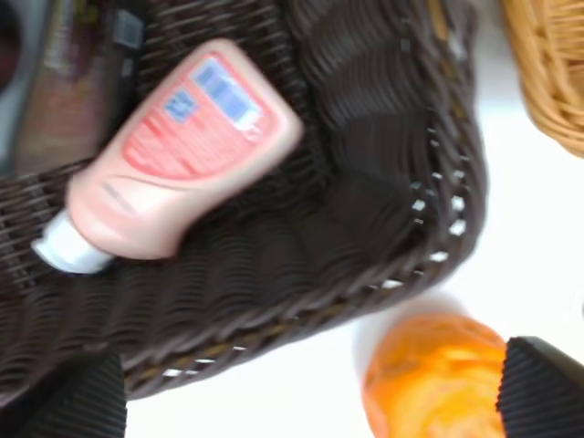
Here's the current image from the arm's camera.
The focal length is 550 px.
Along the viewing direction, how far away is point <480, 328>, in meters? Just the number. 0.265
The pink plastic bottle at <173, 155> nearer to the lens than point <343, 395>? yes
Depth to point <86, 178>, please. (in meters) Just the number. 0.210
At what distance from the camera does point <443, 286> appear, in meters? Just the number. 0.282
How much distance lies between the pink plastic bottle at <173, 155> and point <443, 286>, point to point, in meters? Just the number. 0.153
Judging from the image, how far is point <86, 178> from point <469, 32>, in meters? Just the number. 0.144
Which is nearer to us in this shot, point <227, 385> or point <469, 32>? point <469, 32>
